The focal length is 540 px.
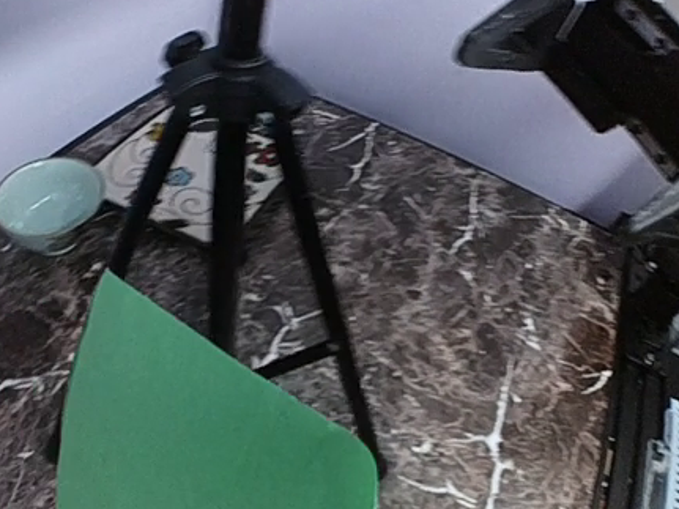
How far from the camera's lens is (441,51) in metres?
0.769

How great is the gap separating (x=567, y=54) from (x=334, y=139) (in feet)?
1.709

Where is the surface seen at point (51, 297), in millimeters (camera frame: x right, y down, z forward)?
(-280, 39, 475)

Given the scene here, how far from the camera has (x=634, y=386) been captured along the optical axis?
531 millimetres

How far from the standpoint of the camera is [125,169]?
607 mm

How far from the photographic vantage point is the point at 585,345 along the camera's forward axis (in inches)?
22.16

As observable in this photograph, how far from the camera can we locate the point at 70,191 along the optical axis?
1.728 ft

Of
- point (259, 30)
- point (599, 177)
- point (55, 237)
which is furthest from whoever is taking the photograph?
point (599, 177)

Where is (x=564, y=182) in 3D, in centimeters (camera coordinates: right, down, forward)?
(35.5, -11.7, 80.0)

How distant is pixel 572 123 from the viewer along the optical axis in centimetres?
74.0

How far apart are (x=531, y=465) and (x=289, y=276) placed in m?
0.303

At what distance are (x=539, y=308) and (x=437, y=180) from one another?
0.233 m

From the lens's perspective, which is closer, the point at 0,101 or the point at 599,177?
the point at 0,101

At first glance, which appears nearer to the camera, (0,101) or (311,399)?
(311,399)

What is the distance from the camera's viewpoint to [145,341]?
0.596 ft

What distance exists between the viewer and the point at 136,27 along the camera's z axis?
672mm

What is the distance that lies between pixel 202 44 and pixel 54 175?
0.361 metres
